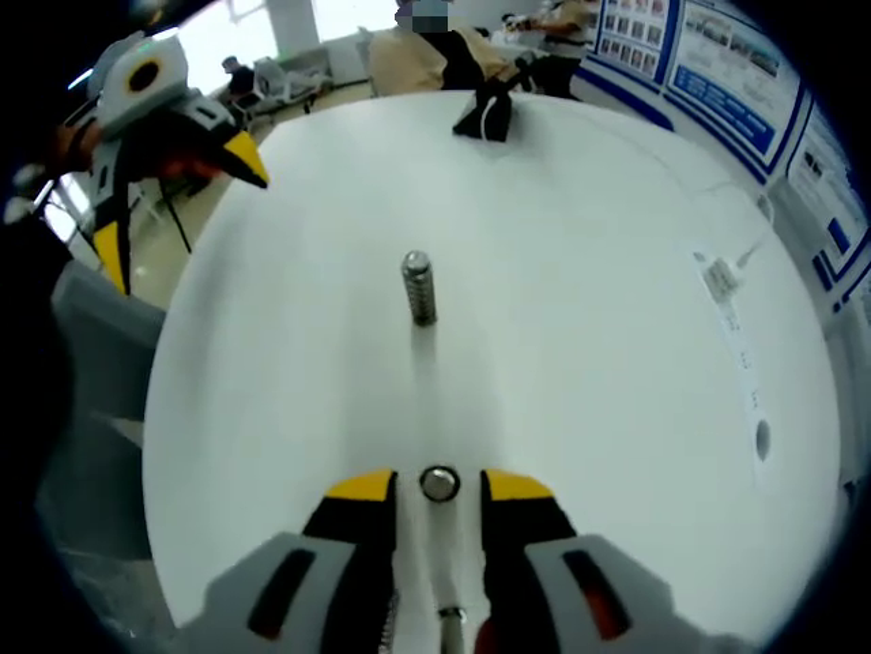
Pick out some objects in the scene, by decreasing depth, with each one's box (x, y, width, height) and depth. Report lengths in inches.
metal bolt: [401, 251, 36, 76], 5.3 in
metal bolt: [419, 466, 41, 37], 3.6 in

